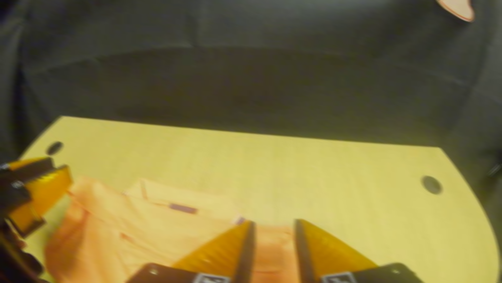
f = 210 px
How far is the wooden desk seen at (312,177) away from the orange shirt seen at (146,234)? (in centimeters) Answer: Somewhere around 26.0 centimetres.
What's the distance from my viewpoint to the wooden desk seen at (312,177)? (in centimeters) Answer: It's roughly 30.7 centimetres from the lens.
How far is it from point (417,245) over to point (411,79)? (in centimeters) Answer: That's roughly 36.3 centimetres.
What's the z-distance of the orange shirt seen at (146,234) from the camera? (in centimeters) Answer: It's roughly 20.8 centimetres from the lens.
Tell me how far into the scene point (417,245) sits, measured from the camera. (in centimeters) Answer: That's 18.2 centimetres.
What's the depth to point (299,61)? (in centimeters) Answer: The camera is 33.3 centimetres from point (299,61).
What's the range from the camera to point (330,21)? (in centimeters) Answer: It's roughly 27.9 centimetres from the lens.
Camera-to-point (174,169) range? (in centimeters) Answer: Estimated at 31.2 centimetres.
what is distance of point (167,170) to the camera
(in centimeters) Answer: I'd estimate 31.0 centimetres.
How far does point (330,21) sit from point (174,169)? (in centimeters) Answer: Best guess: 38.9 centimetres.
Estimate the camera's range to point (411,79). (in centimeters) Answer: Point (411,79) sits about 30.7 centimetres away.
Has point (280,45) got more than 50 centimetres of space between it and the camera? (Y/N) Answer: N
